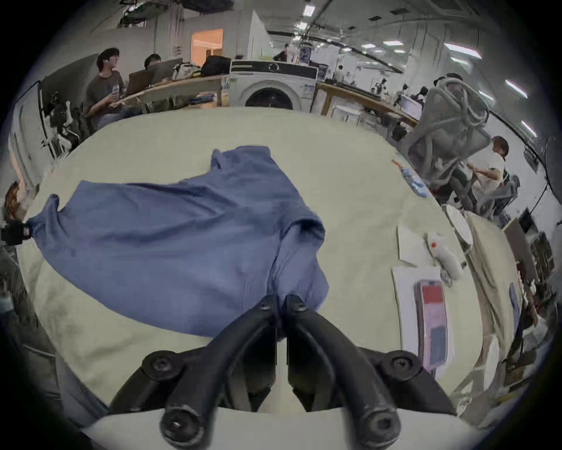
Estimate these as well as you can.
Is point (287, 195) at less than 540 millimetres from the camera? (Y/N)
Answer:
Y.
Point (182, 200) — depth in mm? Answer in a sentence.
Answer:
The estimated depth of point (182, 200) from the camera is 244 millimetres.
does the camera sit more than 300 millimetres from point (236, 264)
(Y/N)
Answer:
N.
Answer this for the image: point (225, 172) closer to the camera than point (257, 232)? (Y/N)
Answer:
N.
Can you tell how far point (329, 286) is from the camera in mm? Answer in a sentence.
Answer:
The depth of point (329, 286) is 208 millimetres.
What is the distance between the camera and point (411, 227) in mm? Answer in a sentence.
Answer:
From the lens, point (411, 227) is about 306 millimetres away.
